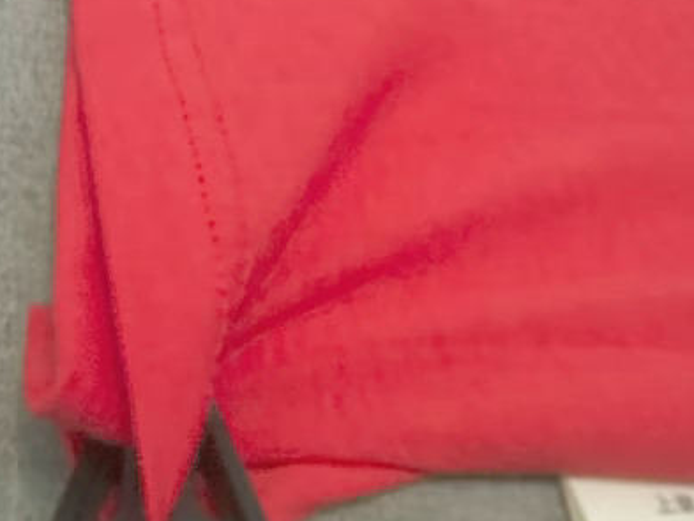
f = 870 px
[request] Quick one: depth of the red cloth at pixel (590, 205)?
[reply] 13.7 cm.
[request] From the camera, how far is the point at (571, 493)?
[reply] 10.9 cm.
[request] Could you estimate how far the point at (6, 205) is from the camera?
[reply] 10.0 cm.
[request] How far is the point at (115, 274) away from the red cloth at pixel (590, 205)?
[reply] 7.3 cm.
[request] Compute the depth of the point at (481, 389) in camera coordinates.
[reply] 10.9 cm.
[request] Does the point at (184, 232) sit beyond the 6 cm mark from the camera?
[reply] Yes.
